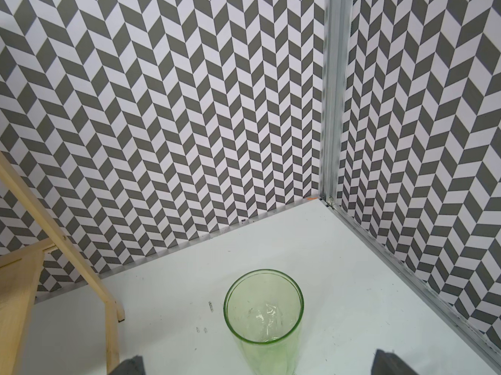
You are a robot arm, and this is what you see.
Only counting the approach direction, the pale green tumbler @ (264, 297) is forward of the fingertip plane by 17.7 cm.
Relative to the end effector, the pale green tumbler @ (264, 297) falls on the right.
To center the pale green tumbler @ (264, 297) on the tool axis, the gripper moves 2.5 cm to the right and 12.8 cm down.
